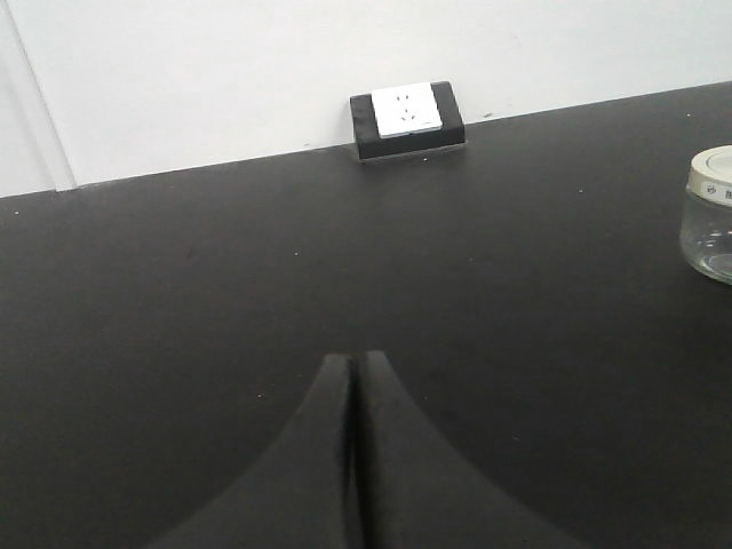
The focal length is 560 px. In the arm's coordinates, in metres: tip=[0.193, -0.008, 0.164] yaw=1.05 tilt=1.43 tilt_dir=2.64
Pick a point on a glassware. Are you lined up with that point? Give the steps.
Glassware: pixel (711, 217)
Where the gripper would land, going straight down: below the image
Gap right in the image ≈ 0.231 m
Gap up in the image ≈ 0.247 m
Image right, in the arm's axes = (cos(yaw), sin(yaw)) = (cos(1.05), sin(1.05)) = (0.498, 0.867)
Image up, in the arm's axes = (-sin(yaw), cos(yaw)) = (-0.867, 0.498)
Move = gap right × image right + gap up × image up = 0.231 × (0.498, 0.867) + 0.247 × (-0.867, 0.498) = (-0.099, 0.323) m
New position = tip + move = (0.193, -0.008) + (-0.099, 0.323) = (0.094, 0.315) m
Length of the move = √((-0.099)² + 0.323²) = 0.338 m
Lined up (within 0.02 m)? 0.338 ≥ 0.02, so no
